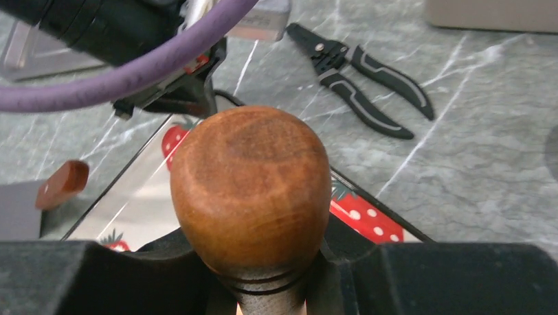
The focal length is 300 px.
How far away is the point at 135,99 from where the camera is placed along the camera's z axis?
0.223 m

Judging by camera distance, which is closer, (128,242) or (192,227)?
(192,227)

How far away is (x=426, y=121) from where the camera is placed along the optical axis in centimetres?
25.8

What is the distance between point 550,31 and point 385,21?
137 millimetres

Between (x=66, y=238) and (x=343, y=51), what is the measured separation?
352 millimetres

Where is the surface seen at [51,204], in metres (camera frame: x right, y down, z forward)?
(-0.199, 0.041, 0.262)

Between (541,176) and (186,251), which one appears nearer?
(186,251)

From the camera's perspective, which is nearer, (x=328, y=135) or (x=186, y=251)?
(x=186, y=251)

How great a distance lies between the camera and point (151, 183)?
314 mm

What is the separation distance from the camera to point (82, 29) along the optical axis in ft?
0.564

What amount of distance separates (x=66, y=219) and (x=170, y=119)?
0.533 ft

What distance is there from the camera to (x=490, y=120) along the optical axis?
0.244m

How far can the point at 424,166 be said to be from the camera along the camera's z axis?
9.76 inches

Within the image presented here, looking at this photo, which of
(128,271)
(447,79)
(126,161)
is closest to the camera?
(128,271)

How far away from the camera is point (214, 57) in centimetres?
19.6

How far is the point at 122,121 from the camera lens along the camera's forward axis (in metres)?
0.355

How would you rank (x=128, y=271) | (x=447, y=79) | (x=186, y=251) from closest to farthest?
(x=128, y=271), (x=186, y=251), (x=447, y=79)

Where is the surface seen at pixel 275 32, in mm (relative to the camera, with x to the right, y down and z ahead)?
(-2, -72, 171)

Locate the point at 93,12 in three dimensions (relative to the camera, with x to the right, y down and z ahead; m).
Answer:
(-0.105, -0.082, 0.169)

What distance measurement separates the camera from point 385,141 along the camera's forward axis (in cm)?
26.3

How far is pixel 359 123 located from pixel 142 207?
0.763 ft

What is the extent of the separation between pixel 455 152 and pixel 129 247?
1.035 ft

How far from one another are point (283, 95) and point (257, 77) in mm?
39
